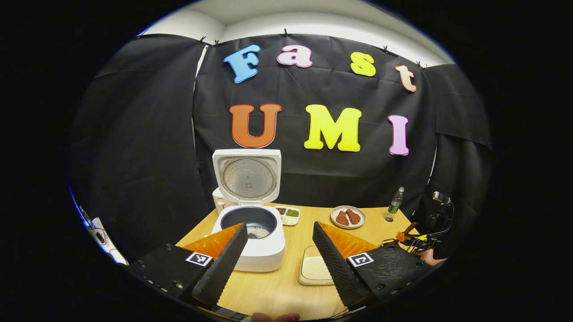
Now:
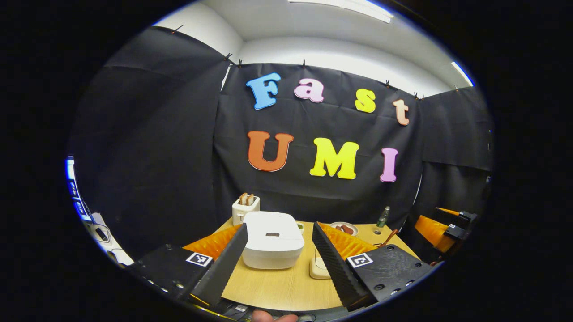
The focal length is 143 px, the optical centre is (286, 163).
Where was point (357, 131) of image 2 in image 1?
[357, 96]
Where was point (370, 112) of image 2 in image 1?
[370, 76]
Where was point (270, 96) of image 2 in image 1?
[250, 67]
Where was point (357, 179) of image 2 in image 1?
[362, 151]
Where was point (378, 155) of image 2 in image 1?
[385, 123]
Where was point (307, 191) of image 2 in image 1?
[303, 168]
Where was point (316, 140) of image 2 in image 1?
[308, 108]
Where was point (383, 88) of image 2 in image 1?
[381, 53]
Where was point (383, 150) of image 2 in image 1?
[390, 118]
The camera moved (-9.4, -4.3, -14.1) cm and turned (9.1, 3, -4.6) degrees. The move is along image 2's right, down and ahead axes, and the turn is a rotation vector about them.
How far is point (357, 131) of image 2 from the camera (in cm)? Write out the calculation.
Same point in image 1: (357, 96)
Lens distortion: too large to triangulate
Depth by eye ≈ 88.0 cm
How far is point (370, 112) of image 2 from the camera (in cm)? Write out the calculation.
Same point in image 1: (370, 76)
Lens distortion: too large to triangulate
Depth by eye ≈ 85.7 cm
